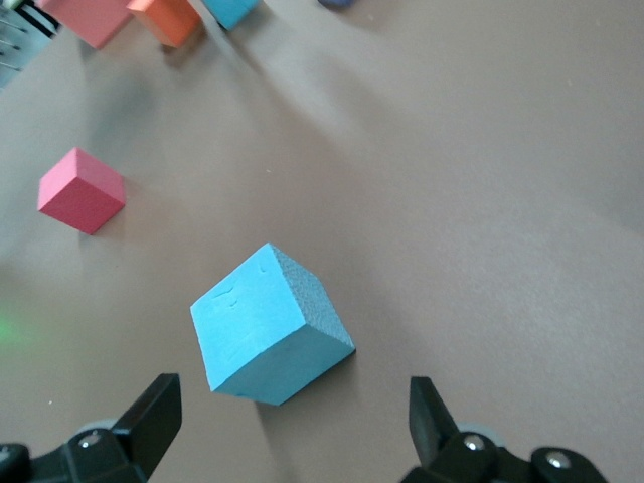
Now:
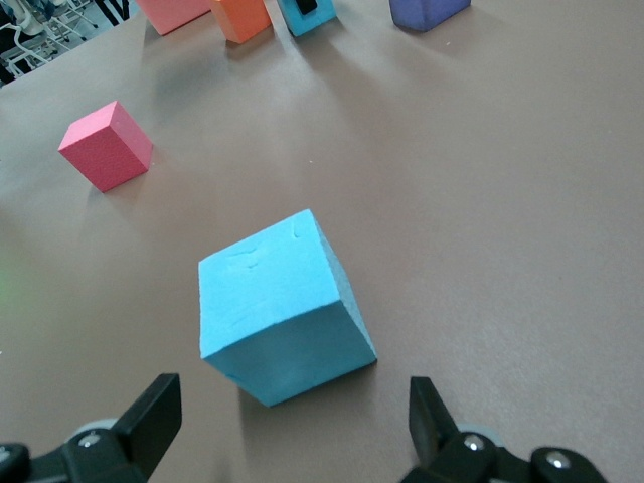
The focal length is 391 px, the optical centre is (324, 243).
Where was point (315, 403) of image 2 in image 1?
[314, 394]
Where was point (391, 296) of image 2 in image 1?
[359, 290]
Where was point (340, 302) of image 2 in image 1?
[307, 325]
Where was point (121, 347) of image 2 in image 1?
[149, 378]
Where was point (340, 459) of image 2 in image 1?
[341, 435]
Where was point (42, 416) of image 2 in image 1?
hidden
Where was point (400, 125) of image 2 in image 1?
[341, 118]
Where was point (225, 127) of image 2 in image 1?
[184, 146]
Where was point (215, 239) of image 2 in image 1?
[202, 264]
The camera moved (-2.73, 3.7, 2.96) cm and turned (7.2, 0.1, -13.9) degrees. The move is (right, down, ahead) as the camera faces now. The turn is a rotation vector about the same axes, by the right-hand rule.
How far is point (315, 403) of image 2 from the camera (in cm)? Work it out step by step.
Match in image 1: (314, 394)
Lens distortion: small
Corrected for the turn = (314, 394) rotated by (-7.2, -0.1, 13.9) degrees = (268, 446)
Shift in x = 268 − 315 = -47 px
Pixels from centre = 268 − 324 = -56 px
Depth = (focal length × move right − pixels from centre × move ahead) ÷ shift = (391 × (-2.73) − (-56) × 2.96) ÷ (-47) = (-1067.43 − (-165.76)) ÷ (-47) = -901.67 ÷ (-47) = 19.2 cm
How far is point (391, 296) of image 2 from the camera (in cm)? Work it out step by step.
Match in image 1: (359, 290)
Lens distortion: small
Corrected for the turn = (359, 290) rotated by (-7.2, -0.1, 13.9) degrees = (341, 348)
Shift in y = 348 − 296 = 52 px
Pixels from centre = 348 − 243 = 105 px
Depth = (focal length × move down − pixels from centre × move ahead) ÷ shift = (391 × 3.7 − 105 × 2.96) ÷ 52 = (1446.7 − 310.8) ÷ 52 = 1135.9 ÷ 52 = 21.8 cm
